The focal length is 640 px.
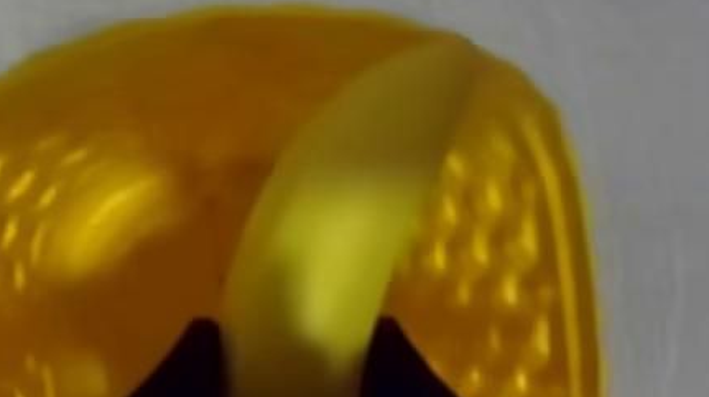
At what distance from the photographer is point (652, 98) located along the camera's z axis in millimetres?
304

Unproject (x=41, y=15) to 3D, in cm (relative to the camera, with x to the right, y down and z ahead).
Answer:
(-13.0, -7.8, 23.7)

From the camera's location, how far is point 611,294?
284mm

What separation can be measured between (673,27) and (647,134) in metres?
0.070

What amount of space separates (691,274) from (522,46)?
0.479 ft

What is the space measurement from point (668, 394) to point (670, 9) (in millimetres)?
207

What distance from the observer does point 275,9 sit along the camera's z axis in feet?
0.857

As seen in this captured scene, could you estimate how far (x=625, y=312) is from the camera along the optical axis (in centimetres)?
28.5

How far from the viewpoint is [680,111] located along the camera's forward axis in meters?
0.308

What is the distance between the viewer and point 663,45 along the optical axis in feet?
1.021

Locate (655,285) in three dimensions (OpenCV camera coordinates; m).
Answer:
(0.150, 0.042, 0.291)

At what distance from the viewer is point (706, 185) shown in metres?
0.307

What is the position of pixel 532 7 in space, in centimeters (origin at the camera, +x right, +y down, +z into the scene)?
(8.6, -9.2, 29.2)

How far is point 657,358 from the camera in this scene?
0.943ft

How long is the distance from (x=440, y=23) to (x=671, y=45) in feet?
0.459

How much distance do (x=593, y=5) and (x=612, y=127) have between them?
0.064m

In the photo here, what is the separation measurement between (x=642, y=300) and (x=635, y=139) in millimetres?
80

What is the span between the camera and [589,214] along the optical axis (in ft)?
0.937
